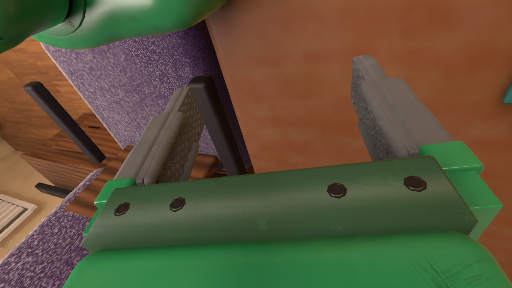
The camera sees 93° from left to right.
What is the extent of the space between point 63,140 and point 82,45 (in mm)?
1895

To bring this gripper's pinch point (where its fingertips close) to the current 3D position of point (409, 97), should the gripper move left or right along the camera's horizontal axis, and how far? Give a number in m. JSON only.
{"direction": "right", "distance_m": 0.052}

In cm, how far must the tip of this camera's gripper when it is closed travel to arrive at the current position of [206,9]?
16.0

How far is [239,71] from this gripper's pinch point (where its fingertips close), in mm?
232

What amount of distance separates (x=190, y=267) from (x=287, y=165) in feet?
1.415

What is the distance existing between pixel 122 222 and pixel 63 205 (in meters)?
0.935

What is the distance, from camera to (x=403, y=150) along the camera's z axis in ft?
0.259

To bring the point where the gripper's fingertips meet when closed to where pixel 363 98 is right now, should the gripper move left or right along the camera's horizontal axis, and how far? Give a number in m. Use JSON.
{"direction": "right", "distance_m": 0.044}

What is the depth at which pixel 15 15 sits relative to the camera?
0.697ft

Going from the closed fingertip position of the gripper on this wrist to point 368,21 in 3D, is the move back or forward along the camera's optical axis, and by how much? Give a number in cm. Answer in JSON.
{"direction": "forward", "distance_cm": 11.5}

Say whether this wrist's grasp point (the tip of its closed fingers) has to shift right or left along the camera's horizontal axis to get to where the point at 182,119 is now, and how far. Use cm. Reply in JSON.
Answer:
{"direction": "left", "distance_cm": 4.8}

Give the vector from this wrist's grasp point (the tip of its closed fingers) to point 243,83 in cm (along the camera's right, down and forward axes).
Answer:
(-2.8, -6.3, 22.9)

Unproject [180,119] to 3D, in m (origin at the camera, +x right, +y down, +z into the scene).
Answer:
(-0.039, -0.013, 0.126)

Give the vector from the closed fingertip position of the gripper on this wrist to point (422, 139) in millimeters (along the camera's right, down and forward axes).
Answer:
(45, 30, -72)

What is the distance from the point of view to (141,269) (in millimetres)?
55

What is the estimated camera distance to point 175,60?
0.588 meters

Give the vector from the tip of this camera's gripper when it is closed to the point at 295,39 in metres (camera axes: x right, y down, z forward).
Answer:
(0.041, -0.100, 0.155)

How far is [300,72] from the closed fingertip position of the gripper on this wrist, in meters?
0.202

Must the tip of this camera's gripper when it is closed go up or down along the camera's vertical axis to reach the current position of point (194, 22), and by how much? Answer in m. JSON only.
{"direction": "up", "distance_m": 0.096}

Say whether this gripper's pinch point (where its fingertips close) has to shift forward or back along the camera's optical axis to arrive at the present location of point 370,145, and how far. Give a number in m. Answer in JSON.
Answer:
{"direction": "back", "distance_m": 0.037}
